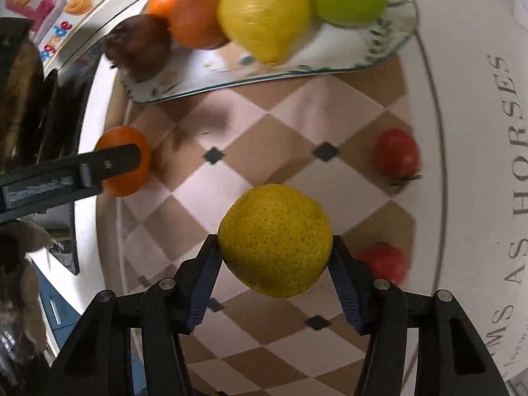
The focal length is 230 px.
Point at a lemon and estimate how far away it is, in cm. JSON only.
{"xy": [275, 232], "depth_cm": 9.2}
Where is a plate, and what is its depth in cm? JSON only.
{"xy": [333, 48], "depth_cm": 13.6}
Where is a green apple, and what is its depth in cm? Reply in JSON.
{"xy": [343, 5], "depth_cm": 10.7}
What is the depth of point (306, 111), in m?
0.151
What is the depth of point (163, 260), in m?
0.174
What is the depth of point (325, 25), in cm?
14.2
